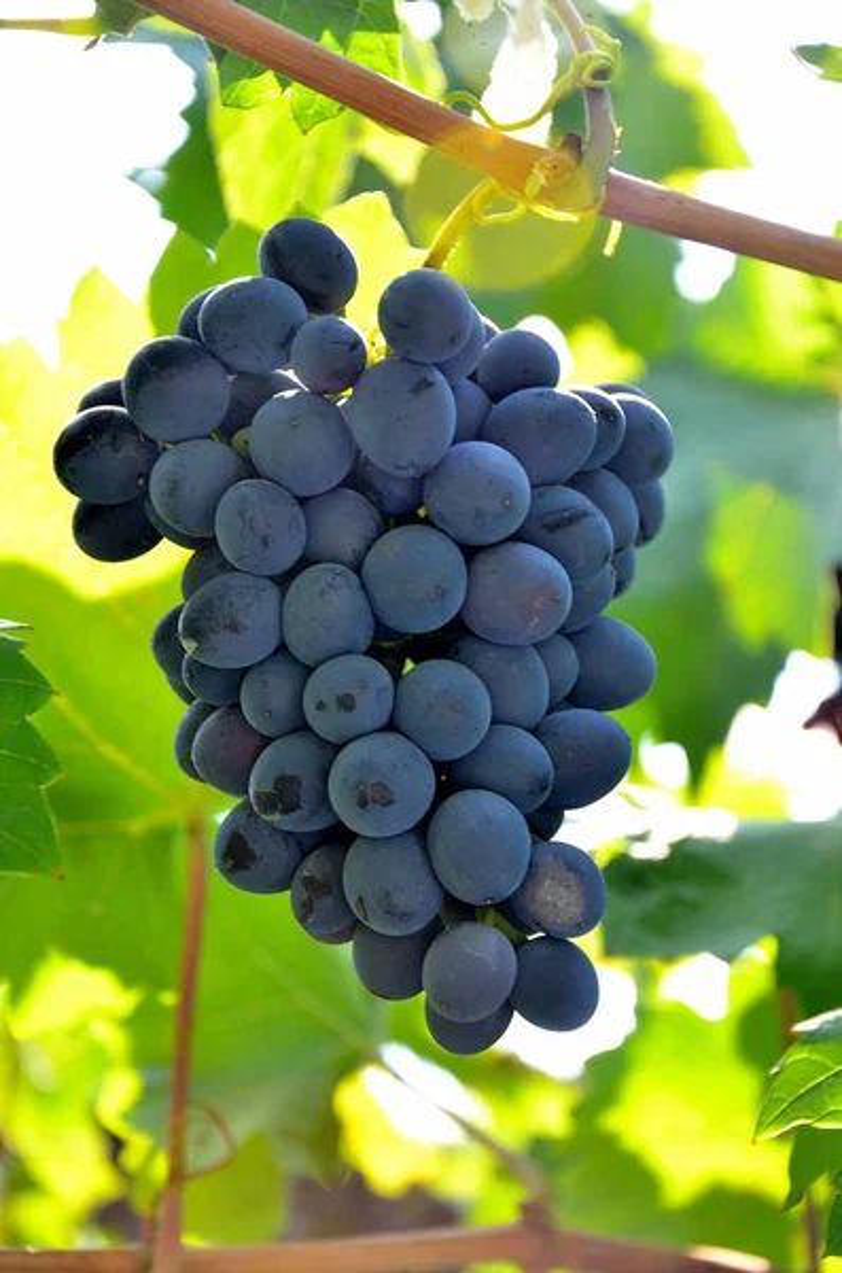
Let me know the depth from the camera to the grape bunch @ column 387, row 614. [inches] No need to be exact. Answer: 15
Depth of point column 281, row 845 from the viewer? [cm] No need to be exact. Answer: 41
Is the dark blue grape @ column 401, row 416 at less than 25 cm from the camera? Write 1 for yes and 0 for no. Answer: 0
